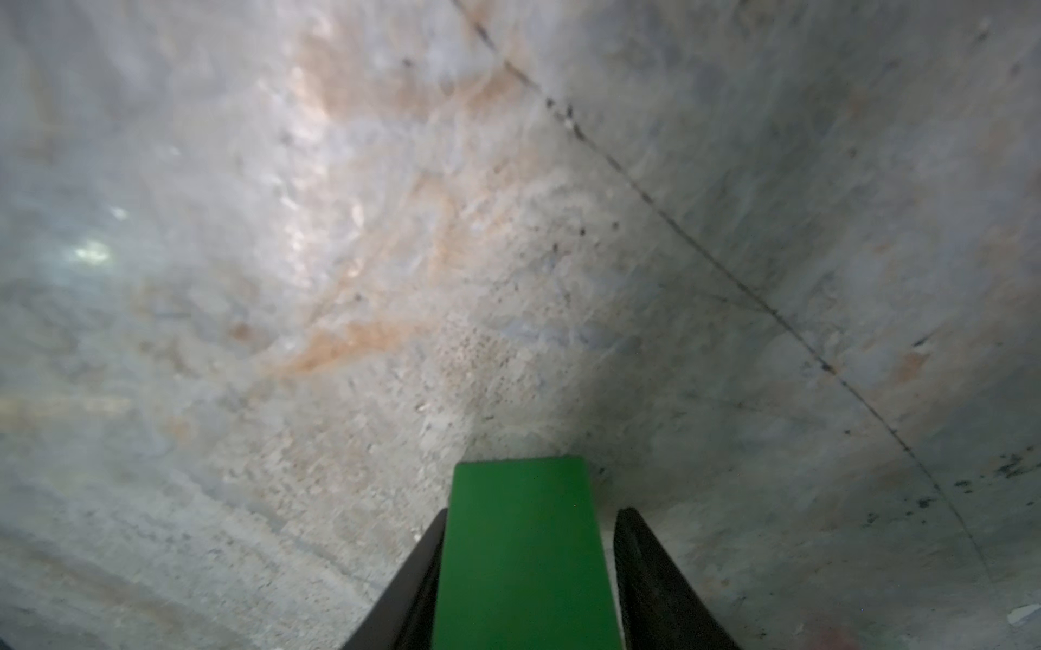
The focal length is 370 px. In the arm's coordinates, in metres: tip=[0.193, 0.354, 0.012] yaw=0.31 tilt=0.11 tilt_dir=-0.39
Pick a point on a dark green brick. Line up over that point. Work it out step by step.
Dark green brick: pixel (523, 551)
Spot straight below the gripper: (530, 502)
Offset right in the picture ≈ -0.004 m
Offset up in the picture ≈ 0.018 m (measured parallel to the ground, though from here the point appears below the landing spot)
Picture right, in the arm's axes = (cos(yaw), sin(yaw)) = (cos(0.31), sin(0.31)) = (0.952, 0.305)
Picture up, in the arm's axes = (-sin(yaw), cos(yaw)) = (-0.305, 0.952)
Move = offset right × picture right + offset up × picture up = -0.004 × (0.952, 0.305) + 0.018 × (-0.305, 0.952) = (-0.009, 0.016) m
Goal = tip + move = (0.193, 0.354) + (-0.009, 0.016) = (0.184, 0.370) m
Length of the move = √((-0.009)² + 0.016²) = 0.018 m
Lined up already (within 0.02 m)? 0.018 < 0.02, so yes
